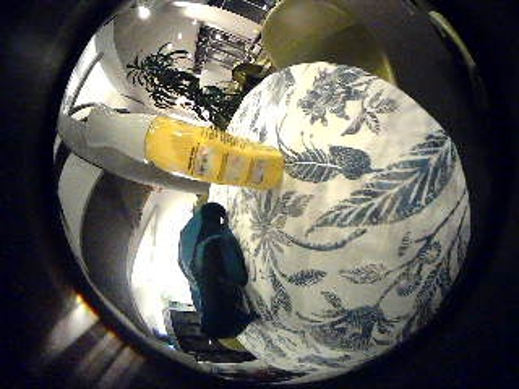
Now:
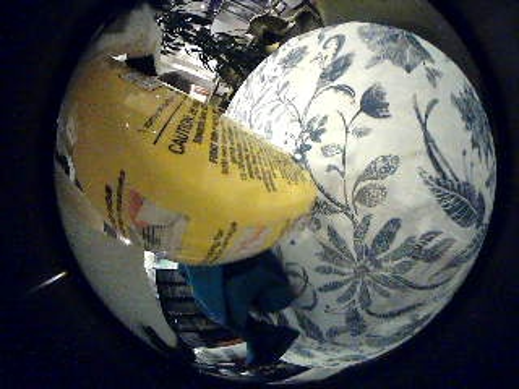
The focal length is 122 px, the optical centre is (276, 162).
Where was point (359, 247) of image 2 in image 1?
[260, 212]
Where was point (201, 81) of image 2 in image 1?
hidden
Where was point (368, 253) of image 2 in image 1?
[264, 215]
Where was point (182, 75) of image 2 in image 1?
hidden
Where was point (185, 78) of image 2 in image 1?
hidden
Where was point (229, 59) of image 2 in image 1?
[219, 108]
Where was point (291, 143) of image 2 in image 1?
hidden
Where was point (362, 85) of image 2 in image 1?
[261, 124]
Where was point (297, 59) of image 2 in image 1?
[245, 113]
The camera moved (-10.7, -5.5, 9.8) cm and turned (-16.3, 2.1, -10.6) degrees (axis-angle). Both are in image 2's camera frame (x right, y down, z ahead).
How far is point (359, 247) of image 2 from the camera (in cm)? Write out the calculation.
In image 1: (260, 212)
Lens distortion: too large to triangulate
Depth ~ 7.7 cm
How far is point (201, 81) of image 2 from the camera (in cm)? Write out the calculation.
In image 1: hidden, so can't triangulate
Depth ~ 322.5 cm
